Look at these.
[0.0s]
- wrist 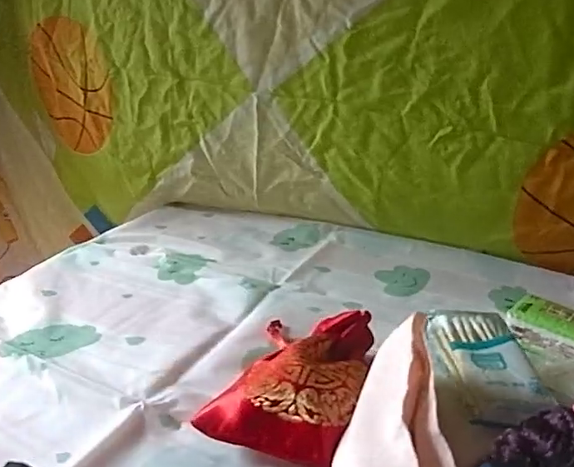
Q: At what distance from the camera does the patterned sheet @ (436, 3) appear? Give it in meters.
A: 0.384
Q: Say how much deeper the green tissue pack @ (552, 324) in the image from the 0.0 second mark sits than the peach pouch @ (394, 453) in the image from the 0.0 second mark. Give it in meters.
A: 0.131
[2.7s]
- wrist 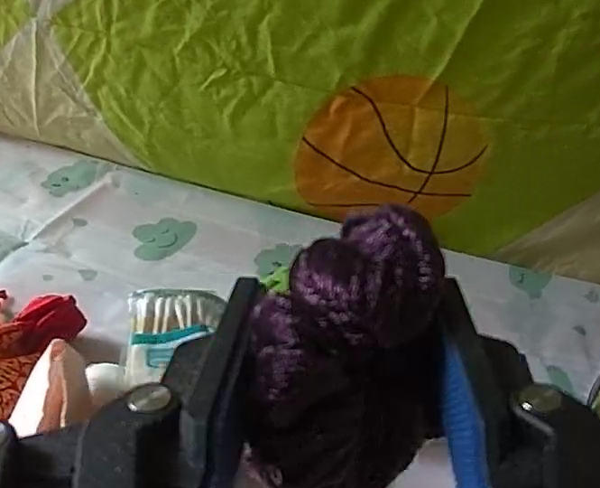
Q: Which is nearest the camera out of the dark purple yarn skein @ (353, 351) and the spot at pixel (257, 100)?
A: dark purple yarn skein @ (353, 351)
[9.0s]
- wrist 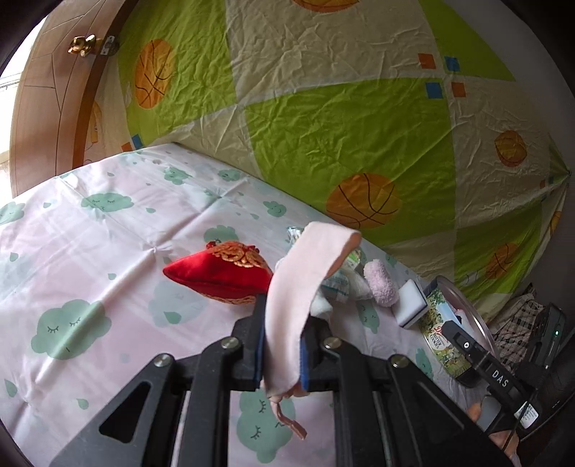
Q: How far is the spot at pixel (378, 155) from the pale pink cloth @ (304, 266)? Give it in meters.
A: 0.363
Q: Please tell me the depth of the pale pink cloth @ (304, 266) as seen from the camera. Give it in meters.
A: 0.103
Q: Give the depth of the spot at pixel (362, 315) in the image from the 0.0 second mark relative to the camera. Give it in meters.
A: 0.290
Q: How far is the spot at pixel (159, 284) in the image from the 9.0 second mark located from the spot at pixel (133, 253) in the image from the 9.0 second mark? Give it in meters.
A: 0.042
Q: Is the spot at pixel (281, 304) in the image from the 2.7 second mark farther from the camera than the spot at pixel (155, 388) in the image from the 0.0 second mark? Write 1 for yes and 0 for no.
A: 0
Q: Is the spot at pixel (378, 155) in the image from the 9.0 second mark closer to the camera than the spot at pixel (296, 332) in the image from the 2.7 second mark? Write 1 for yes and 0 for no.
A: 0
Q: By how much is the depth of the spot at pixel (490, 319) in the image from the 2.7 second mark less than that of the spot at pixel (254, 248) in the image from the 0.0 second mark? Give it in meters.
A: 0.061
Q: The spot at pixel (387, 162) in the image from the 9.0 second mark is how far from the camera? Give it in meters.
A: 0.367
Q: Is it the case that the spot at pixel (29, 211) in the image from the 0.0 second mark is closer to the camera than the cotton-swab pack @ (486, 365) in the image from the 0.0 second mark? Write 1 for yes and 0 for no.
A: 0
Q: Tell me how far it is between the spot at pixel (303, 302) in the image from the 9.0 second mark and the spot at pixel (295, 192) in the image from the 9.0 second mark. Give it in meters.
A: 0.378
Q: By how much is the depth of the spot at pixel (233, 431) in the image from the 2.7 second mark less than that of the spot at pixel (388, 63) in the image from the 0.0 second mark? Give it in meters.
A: 0.329
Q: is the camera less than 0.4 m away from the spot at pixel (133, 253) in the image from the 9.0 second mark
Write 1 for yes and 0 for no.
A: 1
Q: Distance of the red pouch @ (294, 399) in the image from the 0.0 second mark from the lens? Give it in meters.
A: 0.213
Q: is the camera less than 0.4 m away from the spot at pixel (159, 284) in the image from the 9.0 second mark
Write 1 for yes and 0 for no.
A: 1
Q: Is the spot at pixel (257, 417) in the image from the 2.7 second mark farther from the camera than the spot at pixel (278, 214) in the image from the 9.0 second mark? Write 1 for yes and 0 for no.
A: 0
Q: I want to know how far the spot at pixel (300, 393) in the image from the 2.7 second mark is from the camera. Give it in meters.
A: 0.094
